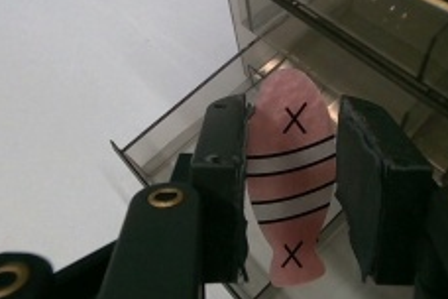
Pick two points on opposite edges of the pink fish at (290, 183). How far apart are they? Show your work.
Physical size ≈ 5.0 cm
Opposite edges: (290, 69), (290, 284)
Apparent size = 284 - 69 = 215 px
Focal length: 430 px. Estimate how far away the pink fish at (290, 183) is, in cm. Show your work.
Distance = focal length · physical size / apparent size = 430 · 5.0 / 215 = 10.0 cm
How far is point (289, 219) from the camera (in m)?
0.10
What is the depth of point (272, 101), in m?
0.10
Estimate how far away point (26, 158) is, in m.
0.20
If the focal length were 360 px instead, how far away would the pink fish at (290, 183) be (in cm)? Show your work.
Distance = focal length · physical size / apparent size = 360 · 5.0 / 215 = 8.4 cm
